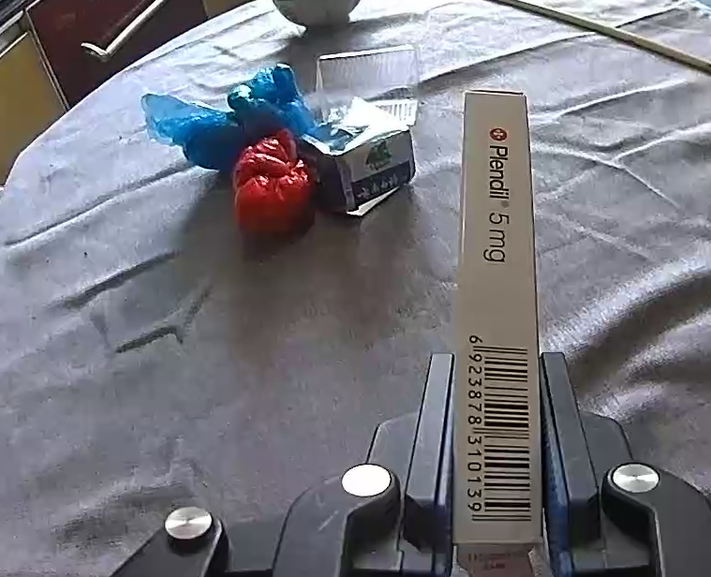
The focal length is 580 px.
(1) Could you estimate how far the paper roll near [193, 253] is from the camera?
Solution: No paper roll in this image.
